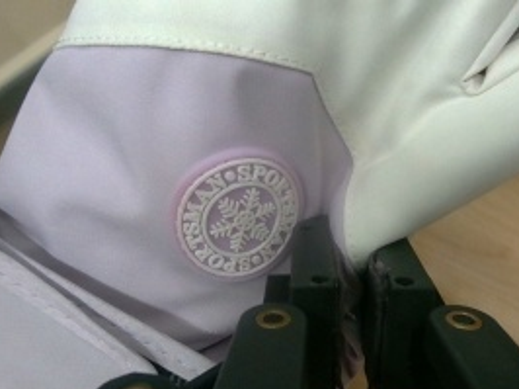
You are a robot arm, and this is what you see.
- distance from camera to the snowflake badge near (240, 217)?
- Approx. 8.7 cm.
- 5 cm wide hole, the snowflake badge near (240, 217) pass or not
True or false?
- True.
